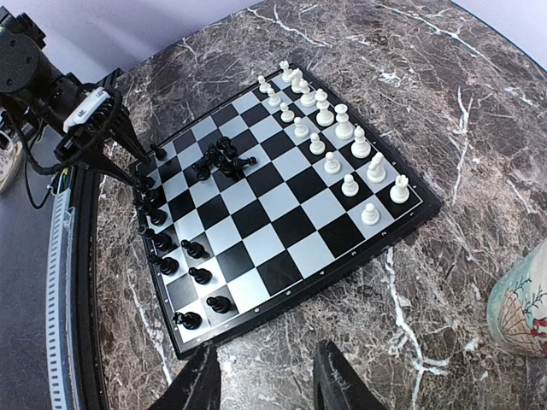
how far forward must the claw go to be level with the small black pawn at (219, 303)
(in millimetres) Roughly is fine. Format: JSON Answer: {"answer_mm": 125}
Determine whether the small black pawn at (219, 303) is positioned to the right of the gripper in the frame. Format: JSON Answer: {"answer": false}
